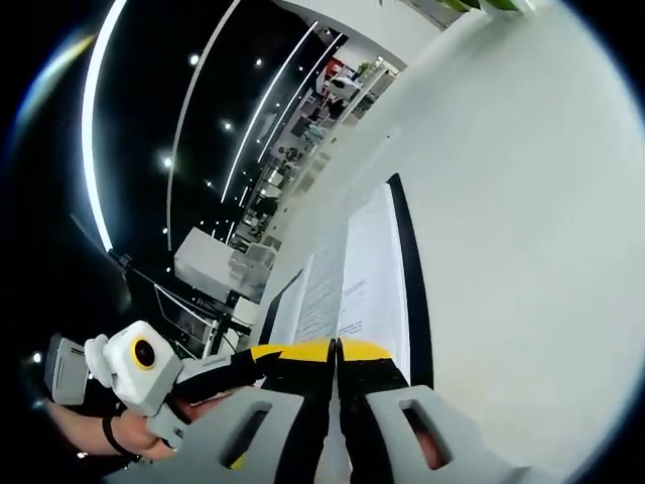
Prompt: The surface at (511,252) closer than the page at (373,272)?
Response: Yes

Prompt: Estimate how far the page at (373,272) lies from the surface at (178,246) in the physical scene.
Response: Somewhere around 208.4 inches.

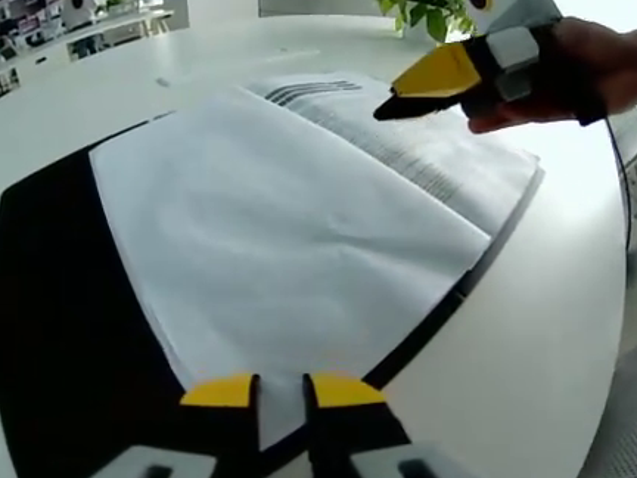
Prompt: The surface at (328,230) closer than the printed page at (425,143)?
Response: Yes

Prompt: Estimate how far the printed page at (425,143) lies from the surface at (328,230) in the physical scene.
Response: Somewhere around 5.7 inches.

